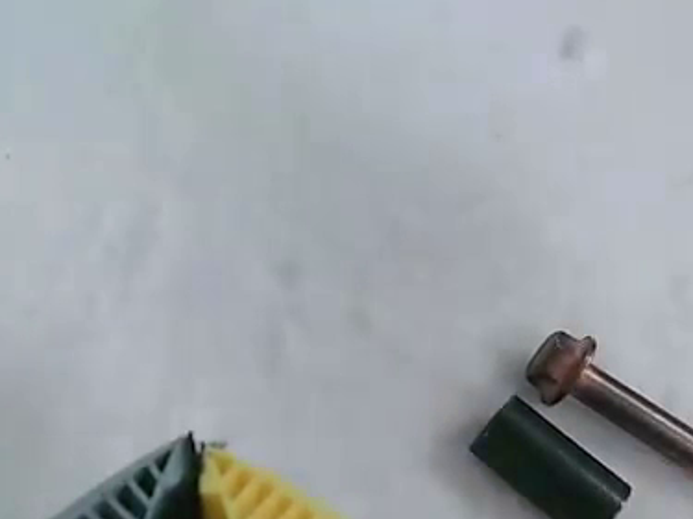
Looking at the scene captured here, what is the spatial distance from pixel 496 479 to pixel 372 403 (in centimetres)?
3.5

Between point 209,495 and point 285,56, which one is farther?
point 285,56

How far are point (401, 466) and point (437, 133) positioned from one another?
0.103 m

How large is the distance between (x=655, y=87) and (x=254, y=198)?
0.130m

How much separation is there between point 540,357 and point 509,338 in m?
0.011

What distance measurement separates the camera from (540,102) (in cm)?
26.6

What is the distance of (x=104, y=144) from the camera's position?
25.0cm

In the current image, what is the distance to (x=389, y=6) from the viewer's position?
28.6 cm

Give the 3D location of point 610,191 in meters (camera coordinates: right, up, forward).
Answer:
(0.075, 0.019, 0.252)

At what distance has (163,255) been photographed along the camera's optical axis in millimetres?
231

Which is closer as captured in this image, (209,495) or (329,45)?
(209,495)

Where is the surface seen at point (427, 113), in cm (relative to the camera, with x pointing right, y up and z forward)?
(2.4, 4.4, 26.2)

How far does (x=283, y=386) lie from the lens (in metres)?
0.216

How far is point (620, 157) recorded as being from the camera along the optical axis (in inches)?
10.16

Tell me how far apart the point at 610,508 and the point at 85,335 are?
13.8 cm

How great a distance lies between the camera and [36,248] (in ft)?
0.758

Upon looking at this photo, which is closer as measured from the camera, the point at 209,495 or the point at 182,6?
the point at 209,495

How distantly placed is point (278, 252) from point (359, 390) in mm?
46

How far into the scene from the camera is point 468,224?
24.3 centimetres

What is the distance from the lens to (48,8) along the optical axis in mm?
281

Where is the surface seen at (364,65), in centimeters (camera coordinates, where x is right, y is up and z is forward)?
(0.6, 6.2, 27.1)
